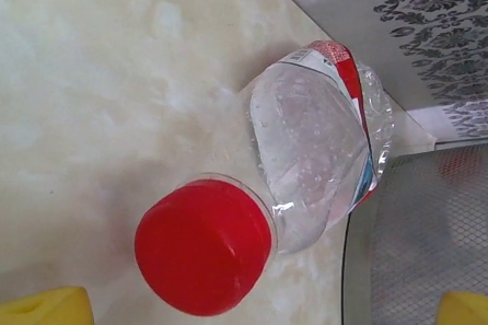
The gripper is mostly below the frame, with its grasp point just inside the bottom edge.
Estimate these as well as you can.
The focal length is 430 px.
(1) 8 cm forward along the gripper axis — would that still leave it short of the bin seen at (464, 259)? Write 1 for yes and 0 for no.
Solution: 1
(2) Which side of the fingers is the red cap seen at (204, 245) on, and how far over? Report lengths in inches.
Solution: Roughly 0.5 in left for the red cap seen at (204, 245).
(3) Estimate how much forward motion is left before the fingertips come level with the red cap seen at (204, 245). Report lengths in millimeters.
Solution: Roughly 11 mm ahead of the tips.
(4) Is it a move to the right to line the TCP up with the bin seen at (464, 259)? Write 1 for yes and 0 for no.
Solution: 1
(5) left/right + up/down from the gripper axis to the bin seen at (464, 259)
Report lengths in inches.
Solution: The in-plane displacement from the gripper axis to the bin seen at (464, 259) amounts to 4.2 in right and 3.1 in down.
